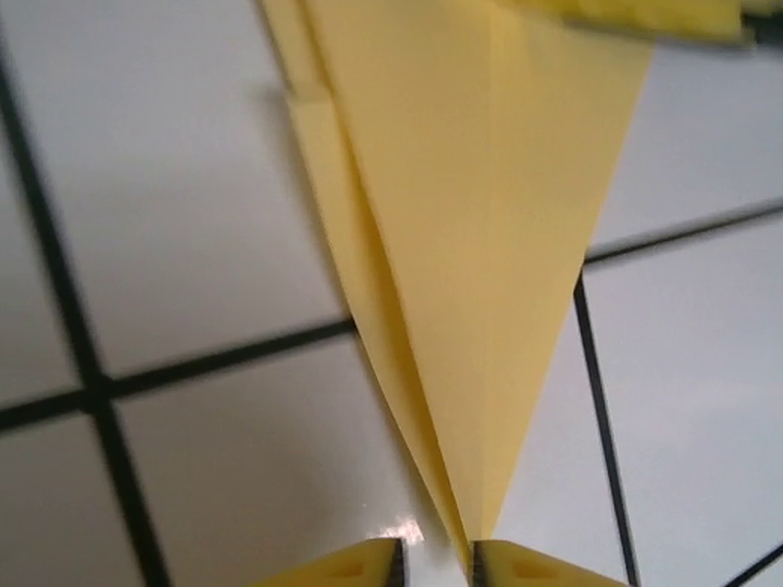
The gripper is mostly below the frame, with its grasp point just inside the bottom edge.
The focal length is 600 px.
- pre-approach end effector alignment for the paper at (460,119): Right: 0 centimeters and up: 6 centimeters.
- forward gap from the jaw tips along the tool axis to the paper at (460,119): 6 centimeters.
